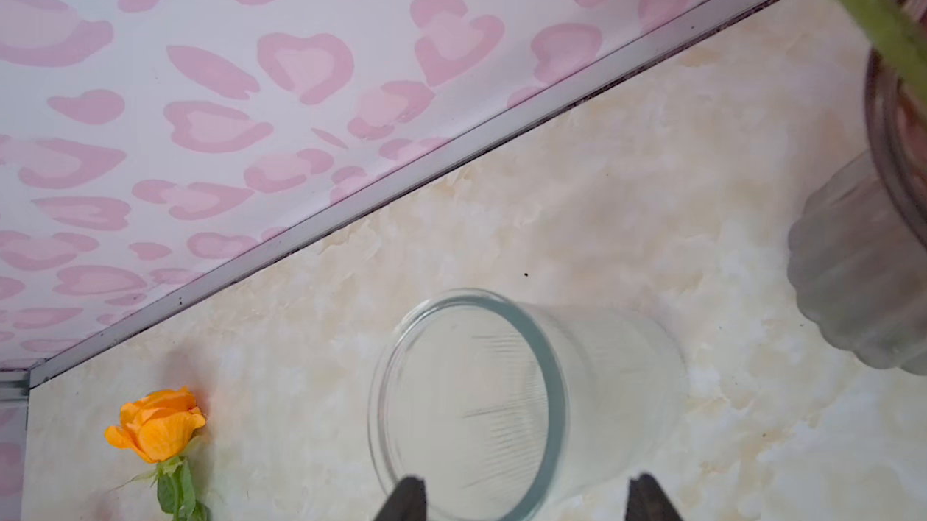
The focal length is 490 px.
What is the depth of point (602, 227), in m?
0.346
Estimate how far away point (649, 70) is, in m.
0.357
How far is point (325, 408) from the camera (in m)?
0.408
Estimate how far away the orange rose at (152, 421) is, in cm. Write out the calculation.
Physical span ≈ 5.4 cm
Endpoints: (143, 398), (168, 459)
Span in the image = √((168 − 143)² + (459 − 398)²) = 66 px
Distance = focal length × physical span / span in the image = 490 × 5.4 / 66 = 40.1 cm
